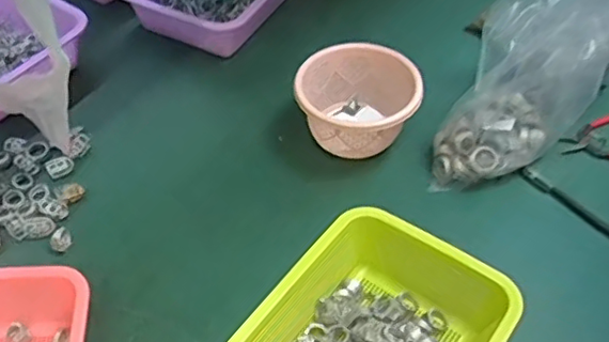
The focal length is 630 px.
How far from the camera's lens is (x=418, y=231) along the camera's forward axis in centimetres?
63.3

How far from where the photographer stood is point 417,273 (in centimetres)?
65.1

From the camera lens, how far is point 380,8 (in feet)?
3.840

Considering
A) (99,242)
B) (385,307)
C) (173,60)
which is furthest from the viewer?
(173,60)

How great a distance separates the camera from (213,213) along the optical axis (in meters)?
0.769

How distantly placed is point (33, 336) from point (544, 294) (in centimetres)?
56.6

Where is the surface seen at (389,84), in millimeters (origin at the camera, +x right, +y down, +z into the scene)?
(106, -109, 833)

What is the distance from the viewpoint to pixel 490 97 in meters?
0.766

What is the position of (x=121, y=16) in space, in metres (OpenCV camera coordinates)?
(-0.294, -0.246, 0.998)

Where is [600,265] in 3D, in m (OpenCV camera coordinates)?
(0.321, 0.105, 0.723)

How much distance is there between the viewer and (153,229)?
2.446ft

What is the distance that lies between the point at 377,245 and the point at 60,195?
377mm

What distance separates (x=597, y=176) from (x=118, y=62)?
667mm

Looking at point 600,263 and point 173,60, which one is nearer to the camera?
point 600,263

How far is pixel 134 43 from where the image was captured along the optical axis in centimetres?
96.6

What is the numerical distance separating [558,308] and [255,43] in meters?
0.550

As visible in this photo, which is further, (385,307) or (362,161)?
(362,161)

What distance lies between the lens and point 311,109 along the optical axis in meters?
0.734

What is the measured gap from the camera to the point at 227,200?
775 mm

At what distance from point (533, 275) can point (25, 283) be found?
556 mm

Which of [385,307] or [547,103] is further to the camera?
[547,103]

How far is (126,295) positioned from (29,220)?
0.515 ft

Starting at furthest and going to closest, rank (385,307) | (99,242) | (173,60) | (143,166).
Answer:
(173,60), (143,166), (99,242), (385,307)
